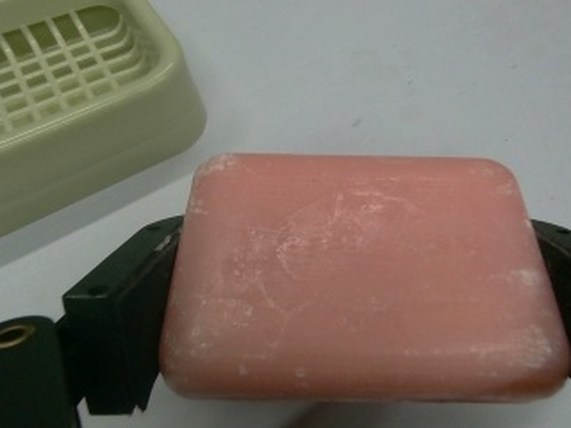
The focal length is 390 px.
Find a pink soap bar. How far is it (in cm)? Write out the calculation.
Position in the image: (363, 275)
Edges: (174, 275), (549, 280)
Size in the image = sqrt((549 - 174)^2 + (280 - 275)^2) = 375 px
True size: about 7.2 cm
Distance from the camera = focal length * true size / size in the image = 390 * 7.2 / 375 = 7.5 cm
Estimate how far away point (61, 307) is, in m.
0.124
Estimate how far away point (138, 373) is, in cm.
6.8
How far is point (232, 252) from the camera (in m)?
0.075
